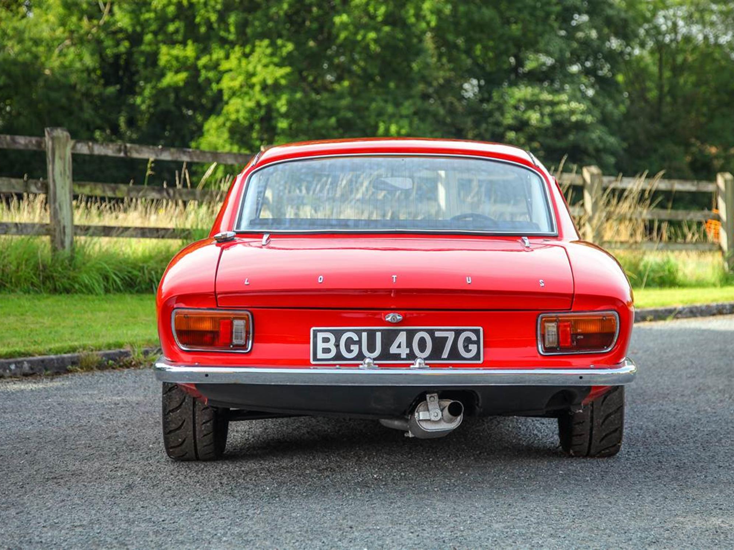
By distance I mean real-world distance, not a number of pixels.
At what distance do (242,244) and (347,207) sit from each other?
1.79ft

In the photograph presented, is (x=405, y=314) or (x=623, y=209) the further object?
(x=623, y=209)

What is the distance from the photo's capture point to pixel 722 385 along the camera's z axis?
21.1 ft

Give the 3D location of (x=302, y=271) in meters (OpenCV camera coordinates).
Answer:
(-0.25, -0.01, 3.65)

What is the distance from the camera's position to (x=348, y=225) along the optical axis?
167 inches

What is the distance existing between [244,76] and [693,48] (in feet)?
77.5

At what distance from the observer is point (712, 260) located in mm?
14765

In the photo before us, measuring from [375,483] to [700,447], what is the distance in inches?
67.2

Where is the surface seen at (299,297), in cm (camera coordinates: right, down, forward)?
(-25, 9, 360)

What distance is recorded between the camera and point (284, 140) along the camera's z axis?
31.4m

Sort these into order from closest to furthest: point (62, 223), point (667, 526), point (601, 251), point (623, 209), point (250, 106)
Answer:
1. point (667, 526)
2. point (601, 251)
3. point (62, 223)
4. point (623, 209)
5. point (250, 106)

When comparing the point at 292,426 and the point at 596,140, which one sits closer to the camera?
the point at 292,426

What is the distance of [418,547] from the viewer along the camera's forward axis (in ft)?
9.93

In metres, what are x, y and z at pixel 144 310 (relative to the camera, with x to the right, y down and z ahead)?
(-2.17, 0.35, 9.41)

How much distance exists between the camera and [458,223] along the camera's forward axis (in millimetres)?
4304

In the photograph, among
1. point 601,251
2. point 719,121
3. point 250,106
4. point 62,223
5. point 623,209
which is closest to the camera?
point 601,251

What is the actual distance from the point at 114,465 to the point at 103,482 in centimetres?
30

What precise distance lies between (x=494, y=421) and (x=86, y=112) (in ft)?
105

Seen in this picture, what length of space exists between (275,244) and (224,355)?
1.84ft

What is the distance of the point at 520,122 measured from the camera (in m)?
34.7

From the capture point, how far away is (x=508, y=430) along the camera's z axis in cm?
501

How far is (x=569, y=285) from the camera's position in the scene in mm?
3651
